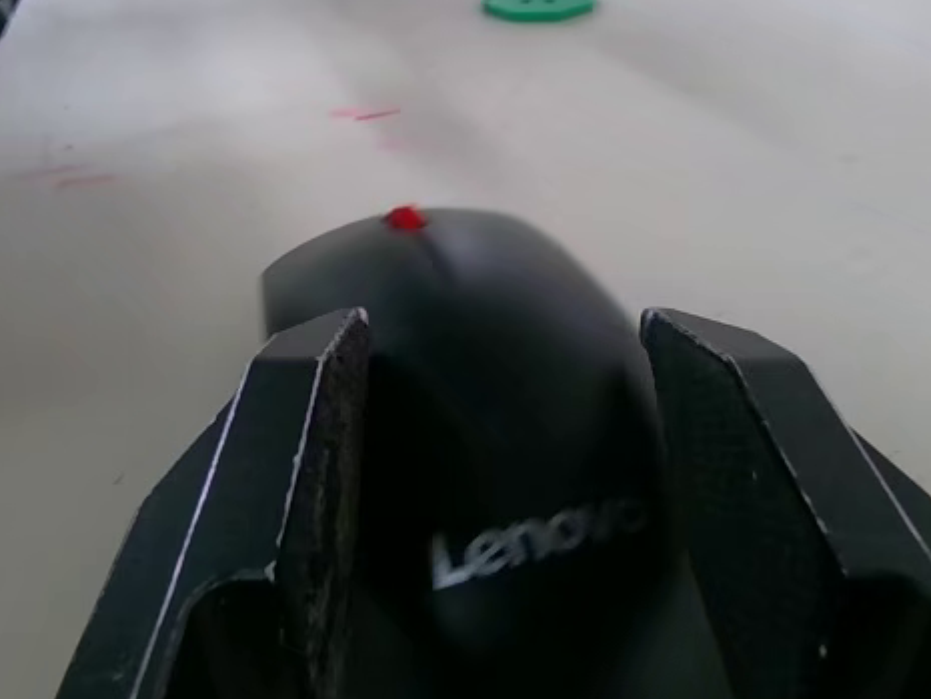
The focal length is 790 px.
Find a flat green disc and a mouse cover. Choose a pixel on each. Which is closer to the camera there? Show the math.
Flat green disc: at (541, 3), depth ~ 31.1 cm
Mouse cover: at (513, 475), depth ~ 8.5 cm
Depths: 8.5 < 31.1
Closer: mouse cover
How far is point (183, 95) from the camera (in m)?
0.27
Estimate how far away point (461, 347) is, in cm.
9.9
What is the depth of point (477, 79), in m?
0.26
